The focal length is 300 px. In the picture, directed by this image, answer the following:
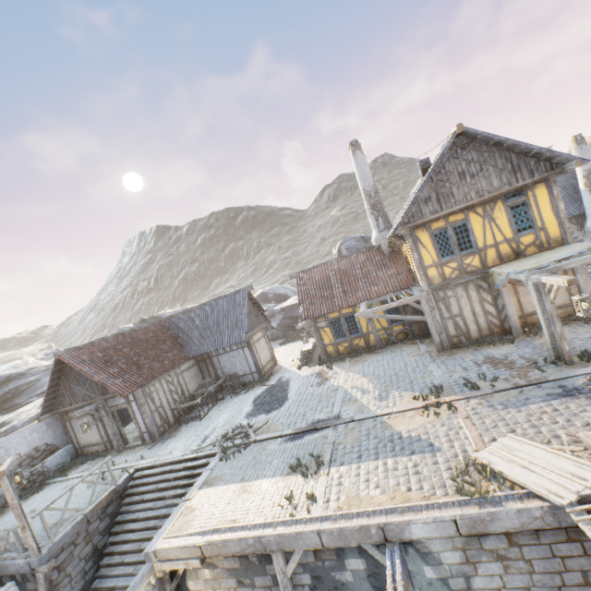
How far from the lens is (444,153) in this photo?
39.3 feet

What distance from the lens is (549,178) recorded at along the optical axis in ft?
38.7

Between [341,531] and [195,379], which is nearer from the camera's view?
[341,531]

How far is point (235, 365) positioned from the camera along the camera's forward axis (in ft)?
64.0

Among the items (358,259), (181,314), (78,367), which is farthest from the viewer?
(181,314)

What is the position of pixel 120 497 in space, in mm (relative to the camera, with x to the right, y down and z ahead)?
(-7194, 8295, 12148)

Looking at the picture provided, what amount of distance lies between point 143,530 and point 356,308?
1378cm

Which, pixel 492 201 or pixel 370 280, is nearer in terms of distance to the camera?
pixel 492 201

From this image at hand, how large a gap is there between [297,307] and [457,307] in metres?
20.0

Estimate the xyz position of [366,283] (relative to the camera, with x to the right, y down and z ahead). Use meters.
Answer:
(4.21, -0.74, 17.59)

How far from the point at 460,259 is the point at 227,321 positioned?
13753mm

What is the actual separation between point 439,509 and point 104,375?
15.2 m

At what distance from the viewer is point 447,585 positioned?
6.03m

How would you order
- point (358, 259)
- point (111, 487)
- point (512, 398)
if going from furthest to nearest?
point (358, 259) > point (111, 487) > point (512, 398)

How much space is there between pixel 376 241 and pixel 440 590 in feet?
50.6

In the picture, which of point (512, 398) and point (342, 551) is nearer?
point (342, 551)

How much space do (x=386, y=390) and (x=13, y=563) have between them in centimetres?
1374

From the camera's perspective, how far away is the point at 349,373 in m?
15.1

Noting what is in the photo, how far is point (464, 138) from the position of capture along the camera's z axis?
1202cm

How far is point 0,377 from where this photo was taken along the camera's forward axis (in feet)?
86.0

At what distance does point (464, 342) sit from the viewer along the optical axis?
1340 cm

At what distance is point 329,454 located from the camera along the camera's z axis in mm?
9141

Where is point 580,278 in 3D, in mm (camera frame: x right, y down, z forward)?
(11275, -676, 11695)
